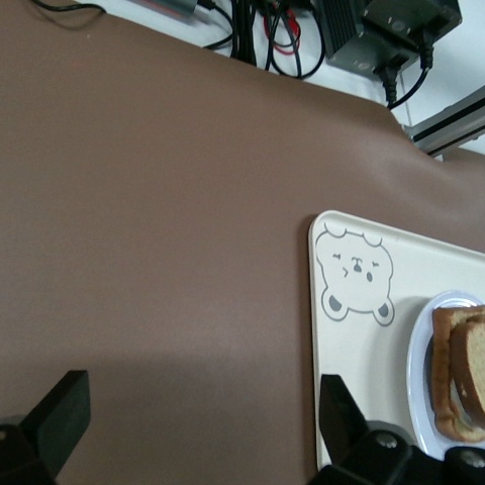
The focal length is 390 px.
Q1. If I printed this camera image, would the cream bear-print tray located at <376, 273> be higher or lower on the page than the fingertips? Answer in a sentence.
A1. In the camera image, the cream bear-print tray located at <376, 273> appears higher than the fingertips.

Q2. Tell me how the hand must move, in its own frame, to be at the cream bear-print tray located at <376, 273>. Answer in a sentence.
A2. The hand-frame displacement from the fingertips to the cream bear-print tray located at <376, 273> is 17.0 centimetres right, 1.0 centimetres up and 26.7 centimetres forward.

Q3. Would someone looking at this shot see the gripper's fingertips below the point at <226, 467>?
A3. No.

